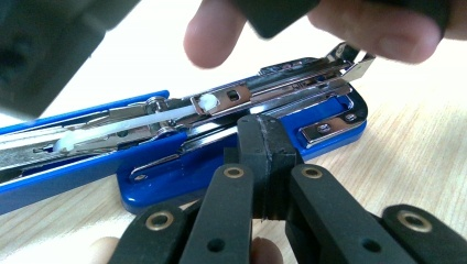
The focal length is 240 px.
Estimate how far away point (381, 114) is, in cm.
14.9
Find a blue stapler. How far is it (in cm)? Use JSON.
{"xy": [153, 138], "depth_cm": 8.9}
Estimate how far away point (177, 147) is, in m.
0.097
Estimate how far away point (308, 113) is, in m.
0.125
